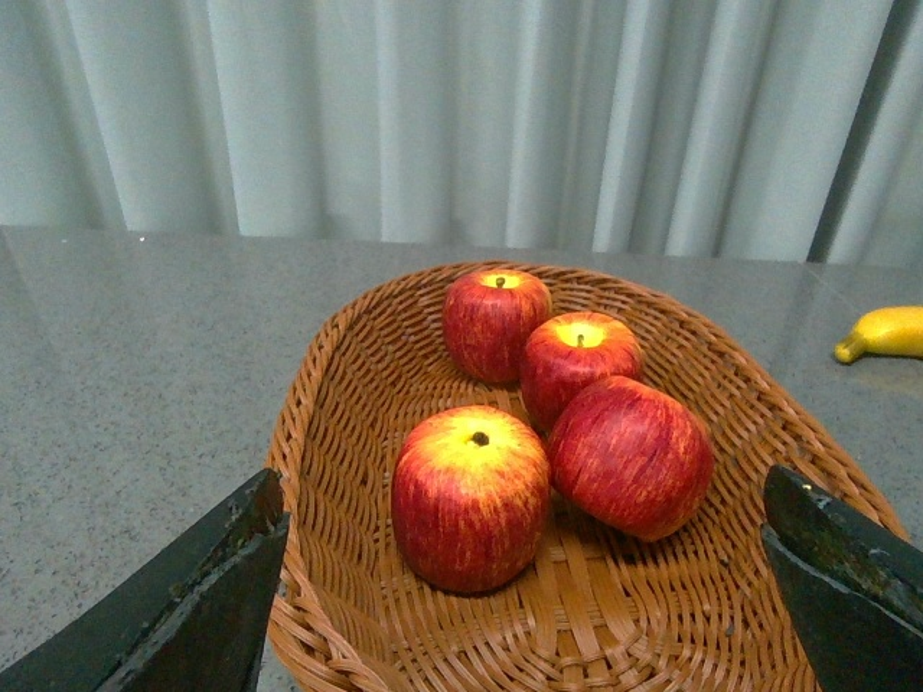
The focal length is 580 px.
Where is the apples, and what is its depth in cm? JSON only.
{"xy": [469, 499], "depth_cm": 21.7}
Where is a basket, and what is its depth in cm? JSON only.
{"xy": [332, 375], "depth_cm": 29.9}
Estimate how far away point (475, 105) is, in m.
0.623
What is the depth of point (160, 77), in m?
0.607
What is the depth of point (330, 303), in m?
0.509
